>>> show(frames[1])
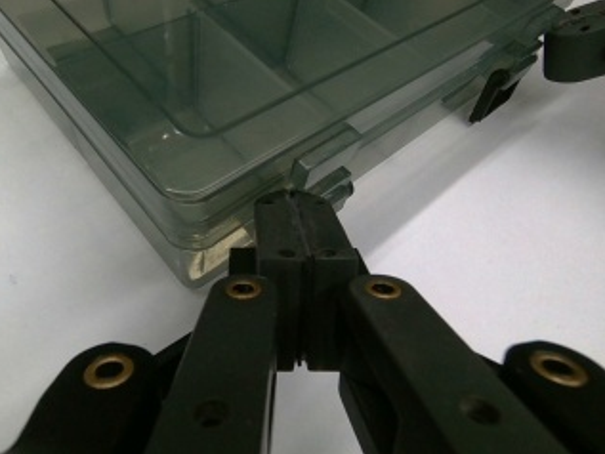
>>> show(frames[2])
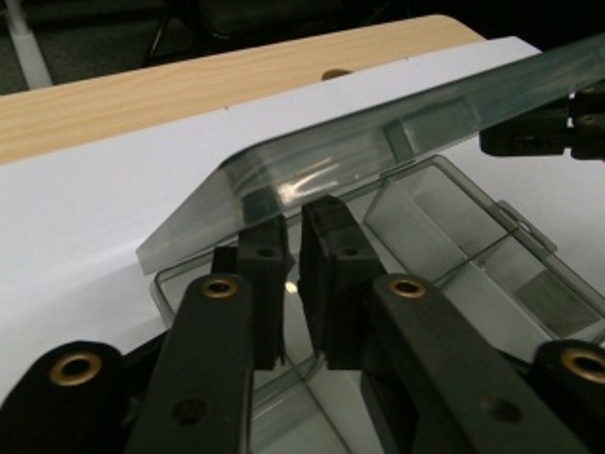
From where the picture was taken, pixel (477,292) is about two hundred twenty-four millimetres away.
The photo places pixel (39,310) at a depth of one hundred ninety-three millimetres.
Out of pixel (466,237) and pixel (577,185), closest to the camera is pixel (466,237).
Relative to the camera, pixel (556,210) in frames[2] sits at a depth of three hundred thirty-two millimetres.
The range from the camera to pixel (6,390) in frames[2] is one hundred seventy millimetres.
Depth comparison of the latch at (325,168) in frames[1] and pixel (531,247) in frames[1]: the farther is pixel (531,247) in frames[1].
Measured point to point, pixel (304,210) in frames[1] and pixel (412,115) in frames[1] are seventy-six millimetres apart.
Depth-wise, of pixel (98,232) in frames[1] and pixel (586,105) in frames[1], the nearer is pixel (98,232) in frames[1].
